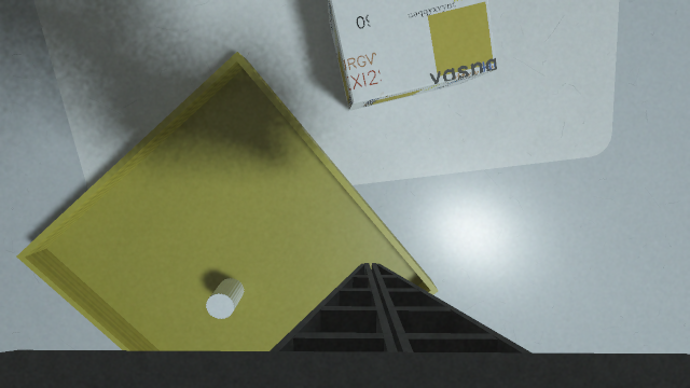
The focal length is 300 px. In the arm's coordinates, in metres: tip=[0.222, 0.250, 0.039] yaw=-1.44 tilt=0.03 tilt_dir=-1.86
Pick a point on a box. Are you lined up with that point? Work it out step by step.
Box: at (409, 46)
Spot straight below the gripper: (356, 211)
Offset right in the picture: about 0.021 m
Offset up in the picture: about 0.094 m
Picture right, in the arm's axes = (cos(yaw), sin(yaw)) = (cos(-1.44), sin(-1.44)) = (0.130, -0.991)
Picture up, in the arm's axes = (-sin(yaw), cos(yaw)) = (0.991, 0.130)
Move = offset right * picture right + offset up * picture up = 0.021 * (0.130, -0.991) + 0.094 * (0.991, 0.130) = (0.096, -0.009) m
Target = tip + move = (0.222, 0.250) + (0.096, -0.009) = (0.318, 0.241) m
Distance to move = sqrt(0.096^2 + (-0.009)^2) = 0.096 m
Lined up (within 0.02 m)? 0.096 >= 0.02, so no
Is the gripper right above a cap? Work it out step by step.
Cap: at (224, 299)
Spot straight below the gripper: (356, 211)
Offset right in the picture: about -0.086 m
Offset up in the picture: about -0.052 m
Picture right, in the arm's axes = (cos(yaw), sin(yaw)) = (cos(-1.44), sin(-1.44)) = (0.130, -0.991)
Picture up, in the arm's axes = (-sin(yaw), cos(yaw)) = (0.991, 0.130)
Move = offset right * picture right + offset up * picture up = -0.086 * (0.130, -0.991) + (-0.052) * (0.991, 0.130) = (-0.063, 0.078) m
Target = tip + move = (0.222, 0.250) + (-0.063, 0.078) = (0.159, 0.328) m
Distance to move = sqrt((-0.063)^2 + 0.078^2) = 0.100 m
Lined up (within 0.02 m)? 0.100 >= 0.02, so no
